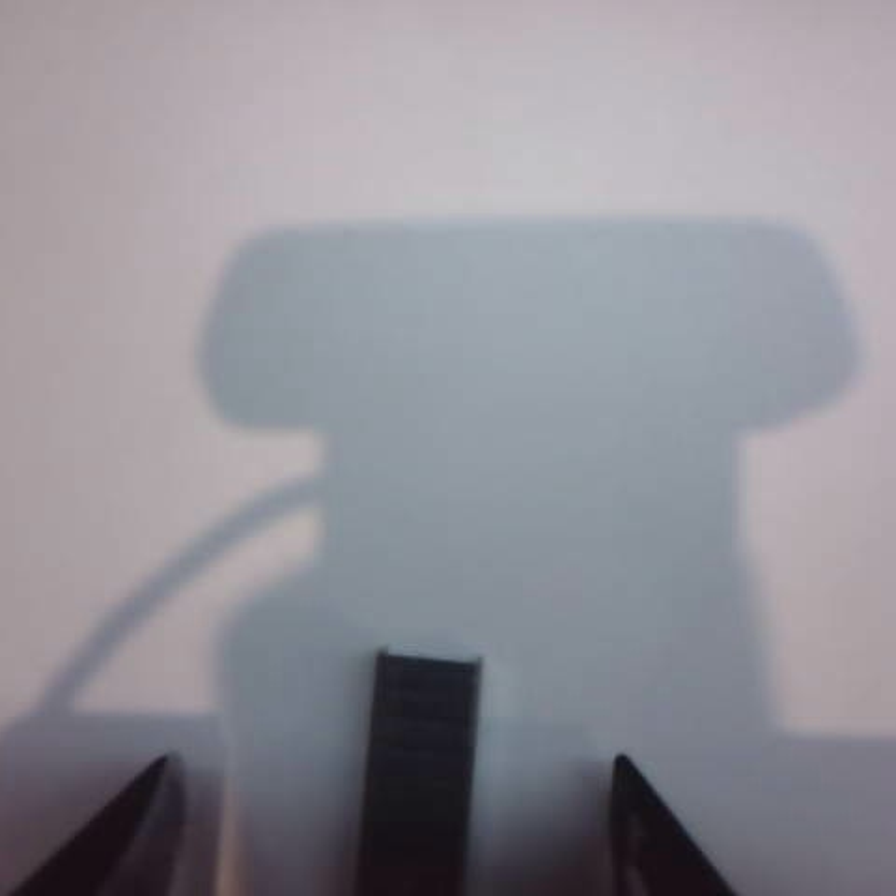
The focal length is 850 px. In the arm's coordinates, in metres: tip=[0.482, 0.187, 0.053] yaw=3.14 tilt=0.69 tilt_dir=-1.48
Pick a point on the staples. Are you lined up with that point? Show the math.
Staples: at (419, 766)
Going straight down, the gripper lands at: (398, 769)
Gap right in the picture ≈ 0.002 m
Gap up in the picture ≈ 0.001 m
Picture right, in the arm's axes = (cos(yaw), sin(yaw)) = (cos(3.14), sin(3.14)) = (-1.000, 0.002)
Picture up, in the arm's axes = (-sin(yaw), cos(yaw)) = (-0.002, -1.000)
Move = gap right * picture right + gap up * picture up = 0.002 * (-1.000, 0.002) + 0.001 * (-0.002, -1.000) = (-0.002, -0.001) m
Target = tip + move = (0.482, 0.187) + (-0.002, -0.001) = (0.480, 0.186) m
Length of the move = sqrt((-0.002)^2 + (-0.001)^2) = 0.002 m
Lined up (within 0.02 m)? 0.002 < 0.02, so yes
